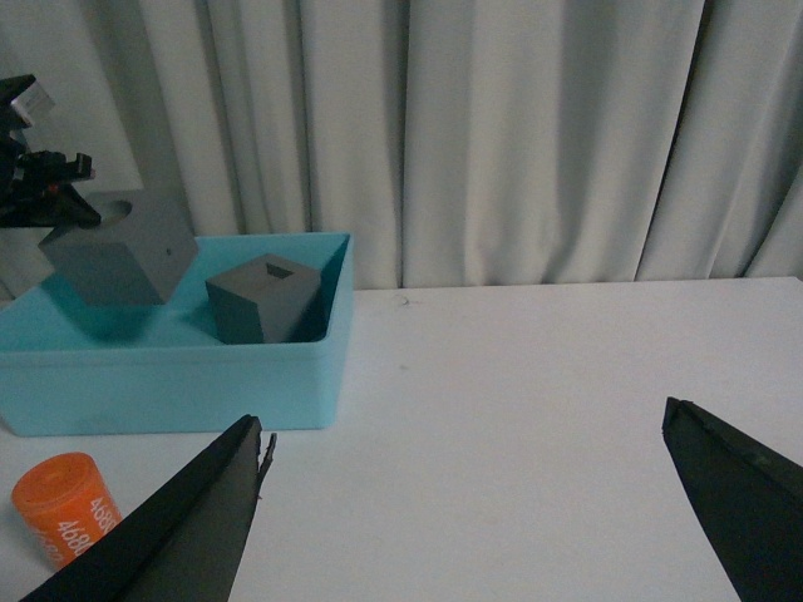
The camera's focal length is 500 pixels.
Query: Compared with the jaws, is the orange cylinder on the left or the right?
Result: Left.
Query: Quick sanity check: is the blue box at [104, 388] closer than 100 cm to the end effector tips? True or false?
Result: True.
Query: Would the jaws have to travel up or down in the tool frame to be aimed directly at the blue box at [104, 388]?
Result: Down.
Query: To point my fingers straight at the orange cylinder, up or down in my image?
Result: Down.
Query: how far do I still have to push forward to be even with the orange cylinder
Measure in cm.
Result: 12.8 cm.
